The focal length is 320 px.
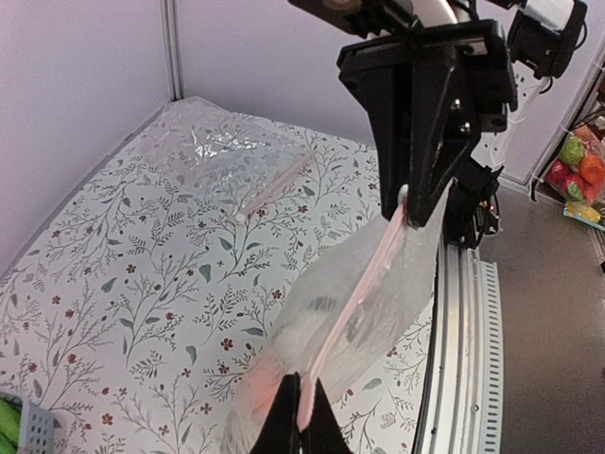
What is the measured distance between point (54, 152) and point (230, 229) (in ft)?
1.297

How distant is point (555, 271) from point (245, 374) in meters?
0.648

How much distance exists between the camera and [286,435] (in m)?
0.061

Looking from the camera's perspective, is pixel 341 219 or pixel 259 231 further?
pixel 341 219

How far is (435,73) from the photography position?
132mm

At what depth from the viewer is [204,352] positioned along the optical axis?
395mm

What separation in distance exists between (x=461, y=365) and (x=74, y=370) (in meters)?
0.560

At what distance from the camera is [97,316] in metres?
0.402

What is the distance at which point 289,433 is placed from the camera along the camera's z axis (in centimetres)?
6.2

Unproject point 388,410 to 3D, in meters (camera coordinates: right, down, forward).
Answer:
(0.117, 0.245, 0.363)

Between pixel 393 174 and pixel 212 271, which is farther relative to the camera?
pixel 212 271

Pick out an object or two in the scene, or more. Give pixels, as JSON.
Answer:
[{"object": "pink zipper", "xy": [364, 279]}]

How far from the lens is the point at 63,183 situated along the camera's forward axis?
0.543 metres

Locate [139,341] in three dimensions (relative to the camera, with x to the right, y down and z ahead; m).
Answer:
(-0.222, 0.165, 0.389)

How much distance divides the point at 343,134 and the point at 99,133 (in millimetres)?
599

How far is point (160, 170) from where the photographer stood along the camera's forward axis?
61.8 cm

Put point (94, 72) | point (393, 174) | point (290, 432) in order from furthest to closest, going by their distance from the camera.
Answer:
point (94, 72) > point (393, 174) > point (290, 432)

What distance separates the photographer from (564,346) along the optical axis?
1.394 feet
